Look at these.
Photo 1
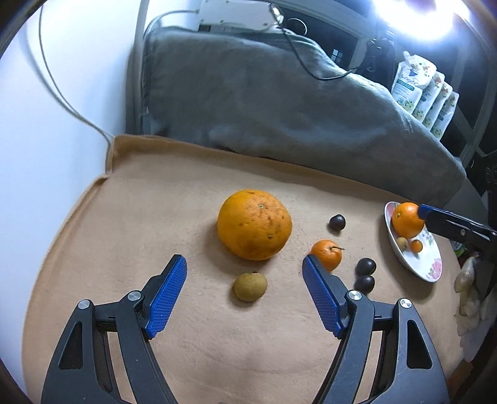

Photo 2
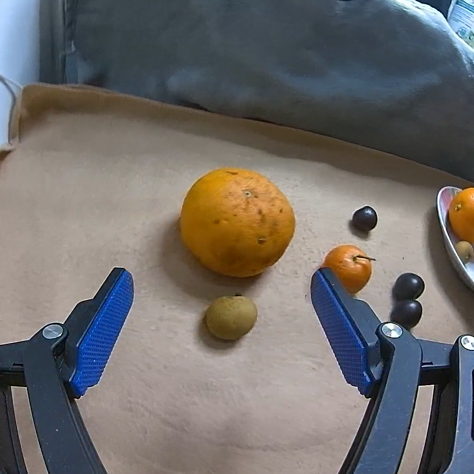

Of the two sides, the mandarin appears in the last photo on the right.
